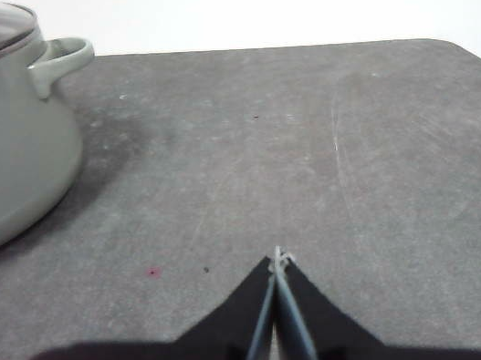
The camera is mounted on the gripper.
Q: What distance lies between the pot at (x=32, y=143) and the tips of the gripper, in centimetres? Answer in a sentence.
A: Measured at the fingertips, my distance to the pot is 23.4 cm.
